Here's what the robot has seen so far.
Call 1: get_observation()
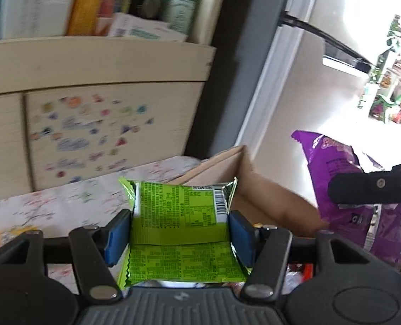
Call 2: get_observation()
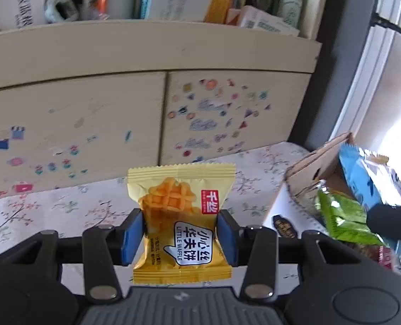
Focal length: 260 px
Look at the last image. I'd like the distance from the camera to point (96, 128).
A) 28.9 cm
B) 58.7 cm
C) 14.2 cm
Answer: A
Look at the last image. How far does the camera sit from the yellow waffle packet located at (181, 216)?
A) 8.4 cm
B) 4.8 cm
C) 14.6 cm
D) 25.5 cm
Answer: C
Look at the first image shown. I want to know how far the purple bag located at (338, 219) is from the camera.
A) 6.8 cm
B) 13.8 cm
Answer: B
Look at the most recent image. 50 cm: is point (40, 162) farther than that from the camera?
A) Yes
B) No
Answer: B
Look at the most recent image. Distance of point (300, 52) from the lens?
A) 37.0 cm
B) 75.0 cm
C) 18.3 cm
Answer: A
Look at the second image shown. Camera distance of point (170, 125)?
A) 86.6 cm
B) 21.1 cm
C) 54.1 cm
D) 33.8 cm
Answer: D
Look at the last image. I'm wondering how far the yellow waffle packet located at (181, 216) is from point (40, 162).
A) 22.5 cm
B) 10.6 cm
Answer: A
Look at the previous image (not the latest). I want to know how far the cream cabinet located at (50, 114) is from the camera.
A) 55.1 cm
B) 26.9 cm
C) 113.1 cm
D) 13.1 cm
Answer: B
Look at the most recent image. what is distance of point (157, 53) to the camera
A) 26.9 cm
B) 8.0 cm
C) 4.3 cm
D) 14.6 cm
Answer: A
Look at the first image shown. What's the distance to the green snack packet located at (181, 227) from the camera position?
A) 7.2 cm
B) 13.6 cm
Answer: B
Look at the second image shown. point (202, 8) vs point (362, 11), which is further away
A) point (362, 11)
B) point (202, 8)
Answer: A
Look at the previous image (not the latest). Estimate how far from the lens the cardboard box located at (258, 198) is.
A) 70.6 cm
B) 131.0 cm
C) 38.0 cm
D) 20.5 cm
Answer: C
